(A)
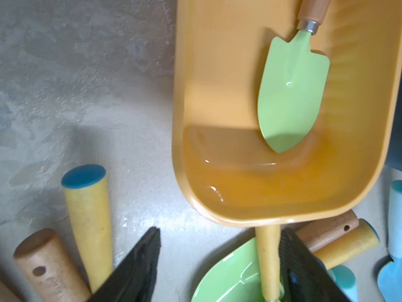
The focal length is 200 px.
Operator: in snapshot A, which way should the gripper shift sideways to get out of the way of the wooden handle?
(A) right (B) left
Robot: (A)
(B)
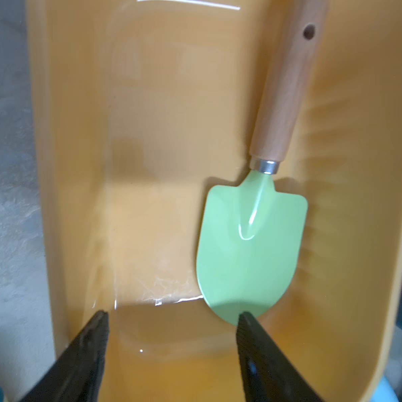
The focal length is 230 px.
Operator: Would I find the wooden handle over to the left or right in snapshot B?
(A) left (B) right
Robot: (B)
